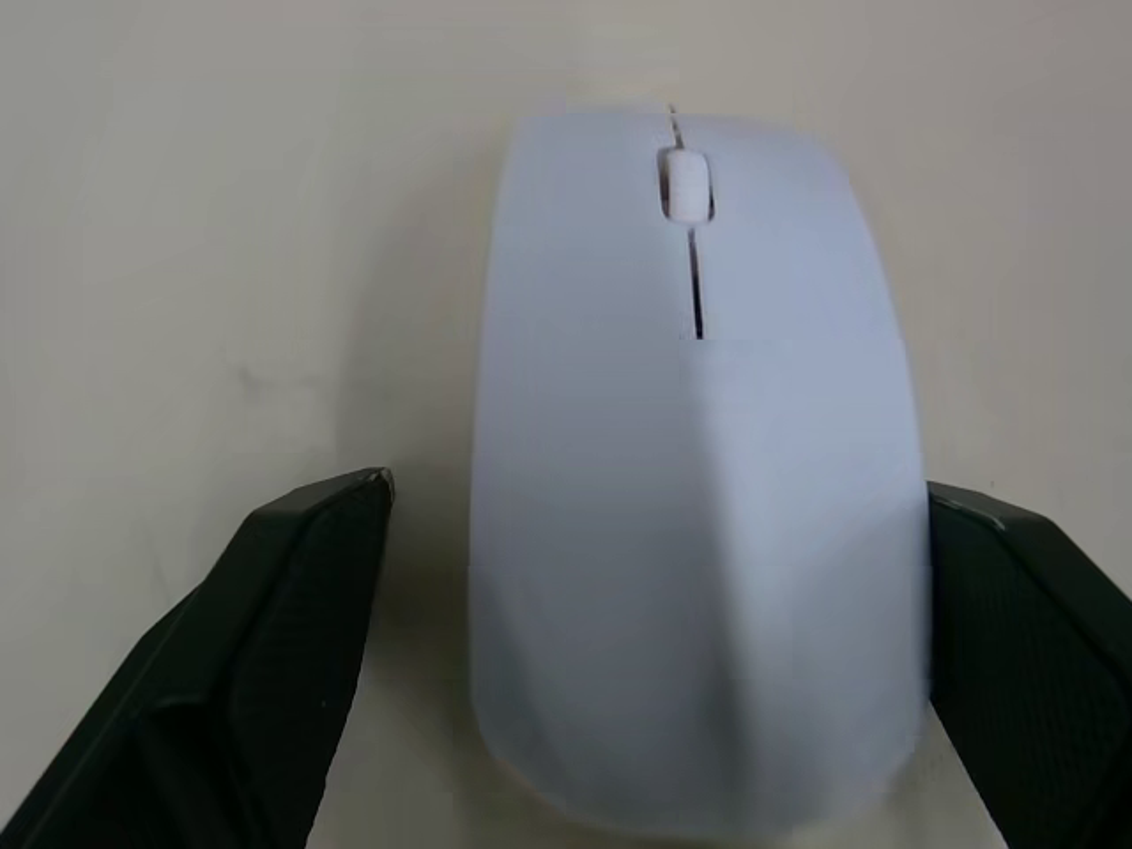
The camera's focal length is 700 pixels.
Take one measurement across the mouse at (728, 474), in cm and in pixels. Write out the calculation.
True span ≈ 5.6 cm
Opposite edges: (472, 470), (921, 477)
Span in the image = √((921 - 472)² + (477 - 470)²) = 449 px
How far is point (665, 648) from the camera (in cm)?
7.4
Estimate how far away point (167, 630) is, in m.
0.06
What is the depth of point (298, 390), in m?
0.11
